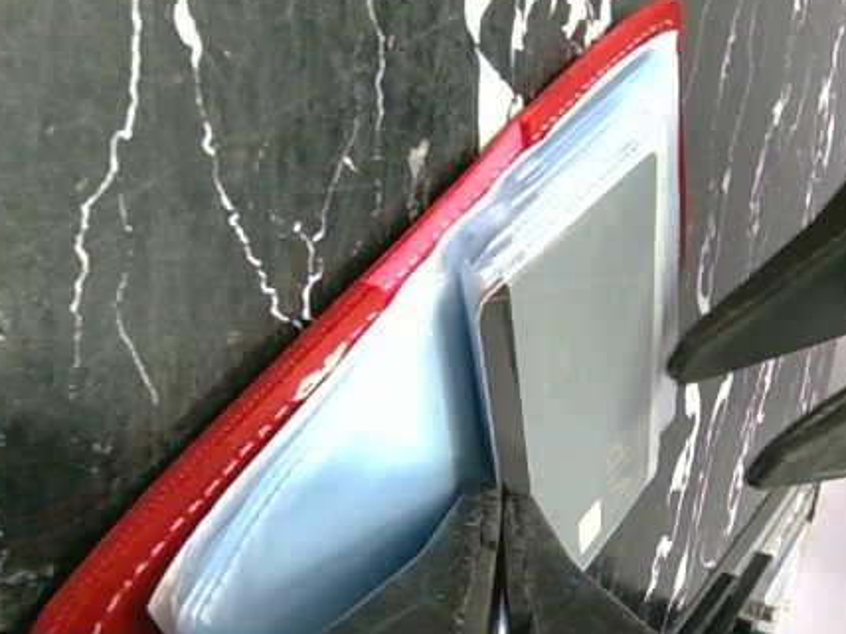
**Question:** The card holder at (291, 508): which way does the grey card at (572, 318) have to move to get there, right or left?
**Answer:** left

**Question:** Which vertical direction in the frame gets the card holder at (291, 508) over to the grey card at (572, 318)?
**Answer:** up

